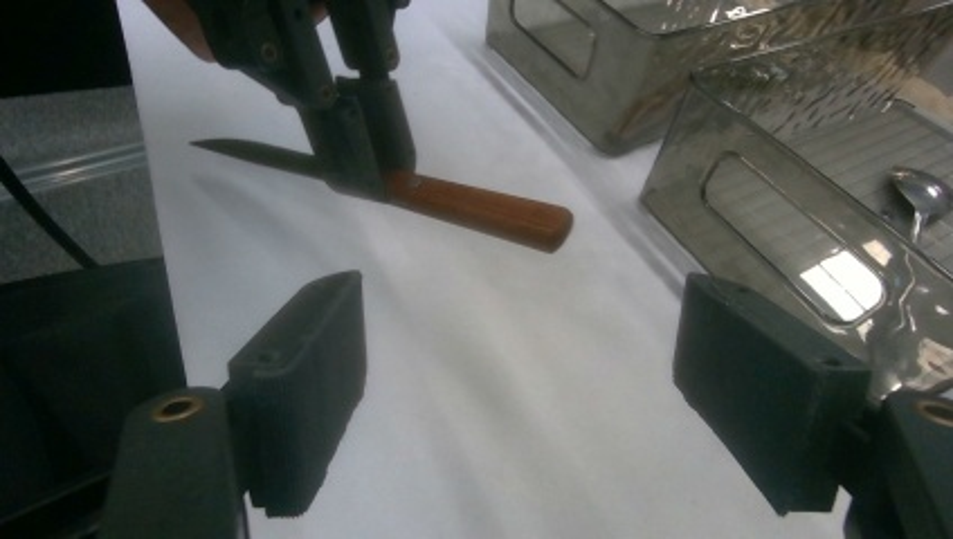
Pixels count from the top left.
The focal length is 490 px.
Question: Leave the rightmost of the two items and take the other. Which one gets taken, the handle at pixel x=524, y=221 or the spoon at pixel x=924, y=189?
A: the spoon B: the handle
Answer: B

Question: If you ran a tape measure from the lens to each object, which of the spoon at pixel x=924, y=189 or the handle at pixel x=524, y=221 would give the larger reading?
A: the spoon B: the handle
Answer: A

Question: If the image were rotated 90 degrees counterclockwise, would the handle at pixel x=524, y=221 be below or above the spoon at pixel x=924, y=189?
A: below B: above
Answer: A

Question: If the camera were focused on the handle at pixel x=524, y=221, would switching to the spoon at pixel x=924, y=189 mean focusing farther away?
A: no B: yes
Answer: B

